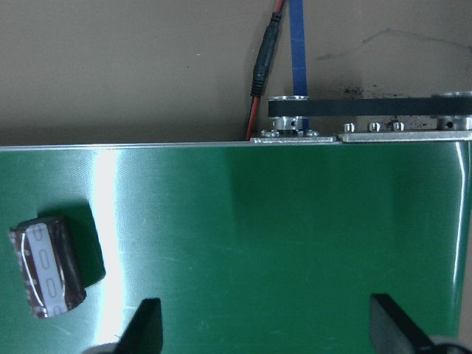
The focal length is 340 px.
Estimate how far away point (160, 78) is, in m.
0.254
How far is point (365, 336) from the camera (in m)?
0.209
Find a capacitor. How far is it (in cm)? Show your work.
Location: (46, 269)
Opposite edges: (35, 218), (62, 313)
Size in the image = √((62 - 35)² + (313 - 218)²) = 99 px
Actual size ≈ 6.0 cm
Distance from the camera = focal length · actual size / size in the image = 340 · 6.0 / 99 = 20.6 cm
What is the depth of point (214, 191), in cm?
19.9
